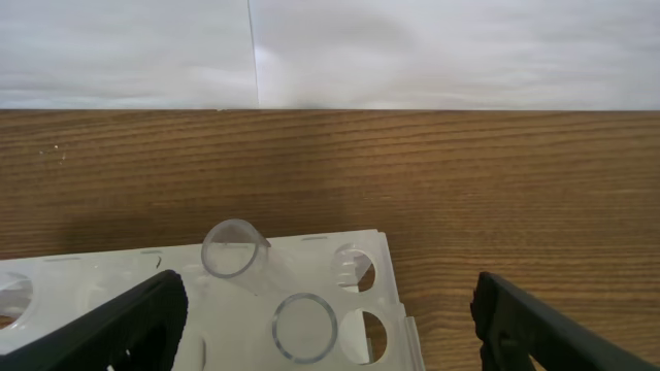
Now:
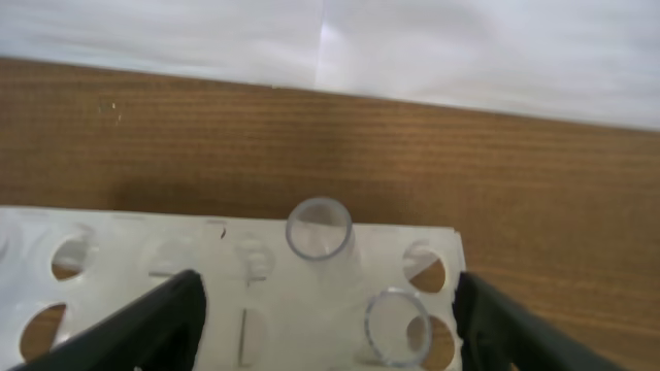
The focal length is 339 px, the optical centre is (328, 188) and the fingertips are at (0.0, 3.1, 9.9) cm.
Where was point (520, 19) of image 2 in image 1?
[436, 24]
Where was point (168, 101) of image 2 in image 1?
[113, 135]
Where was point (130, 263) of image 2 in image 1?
[69, 303]
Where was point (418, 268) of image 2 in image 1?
[363, 269]
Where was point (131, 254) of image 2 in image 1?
[69, 293]
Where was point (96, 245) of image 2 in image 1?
[33, 290]
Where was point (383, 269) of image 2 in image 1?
[313, 276]
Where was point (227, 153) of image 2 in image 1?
[177, 180]
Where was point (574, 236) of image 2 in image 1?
[515, 217]
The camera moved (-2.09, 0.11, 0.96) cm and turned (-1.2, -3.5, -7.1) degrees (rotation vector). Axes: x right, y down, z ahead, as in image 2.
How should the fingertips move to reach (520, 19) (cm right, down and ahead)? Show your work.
In image 1: (436, 24)
Lens distortion: small
Without the rotation = (436, 24) rotated by (1.2, 3.5, 7.1) degrees = (481, 28)
Parallax in x = 481 - 520 = -39 px
Pixels from centre = 481 - 328 = 153 px
Depth = (focal length × move right - pixels from centre × move ahead) / parallax = (339 × (-2.09) - 153 × 0.96) / (-39) = (-708.51 - 146.88) / (-39) = -855.39 / (-39) = 21.9 cm
Right of the camera ≈ 12.5 cm
Down from the camera ≈ -11.1 cm
From the fingertips = (right, down, depth) - fingertips = (12.5, -11.1, 21.9) - (0.0, 3.1, 9.9) = (12.5, -14.2, 12.0) cm
Between the fingers? no
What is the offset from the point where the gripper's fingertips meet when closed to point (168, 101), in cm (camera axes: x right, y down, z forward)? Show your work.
In image 1: (113, 135)
Lens distortion: small
Without the rotation = (113, 135) rotated by (1.2, 3.5, 7.1) degrees = (148, 106)
Parallax in x = 148 - 168 = -20 px
Pixels from centre = 148 - 328 = -180 px
Depth = (focal length × move right - pixels from centre × move ahead) / parallax = (339 × (-2.09) - (-180) × 0.96) / (-20) = (-708.51 - (-172.8)) / (-20) = -535.71 / (-20) = 26.8 cm
Right of the camera = (x - centre x) × depth / focal length = (168 - 328) × 26.8 / 339 = -12.6 cm
Down from the camera = (y - centre y) × depth / focal length = (101 - 188) × 26.8 / 339 = -6.9 cm
From the fingertips = (right, down, depth) - fingertips = (-12.6, -6.9, 26.8) - (0.0, 3.1, 9.9) = (-12.6, -10.0, 16.9) cm
Between the fingers? no
